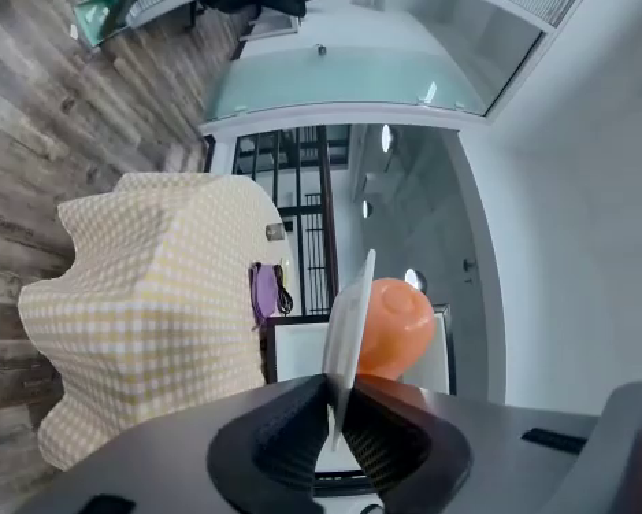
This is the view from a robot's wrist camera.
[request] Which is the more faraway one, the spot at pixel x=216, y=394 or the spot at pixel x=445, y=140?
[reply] the spot at pixel x=445, y=140
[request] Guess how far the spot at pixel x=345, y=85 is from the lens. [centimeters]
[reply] 129.4 centimetres
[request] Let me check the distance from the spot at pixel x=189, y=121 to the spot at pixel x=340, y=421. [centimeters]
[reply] 172.0 centimetres
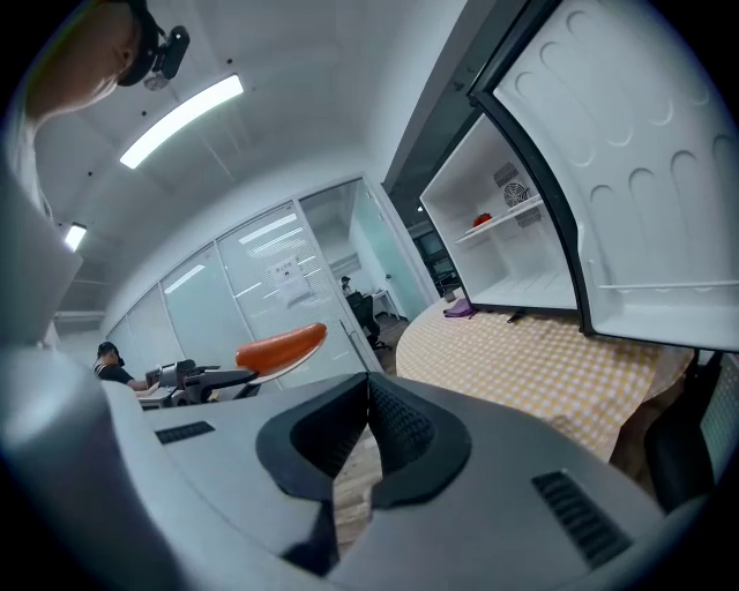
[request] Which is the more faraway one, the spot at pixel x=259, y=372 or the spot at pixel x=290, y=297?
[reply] the spot at pixel x=290, y=297
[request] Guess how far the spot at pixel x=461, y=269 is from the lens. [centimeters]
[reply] 52.1 centimetres
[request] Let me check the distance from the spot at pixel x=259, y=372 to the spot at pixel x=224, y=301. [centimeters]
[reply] 193.3 centimetres
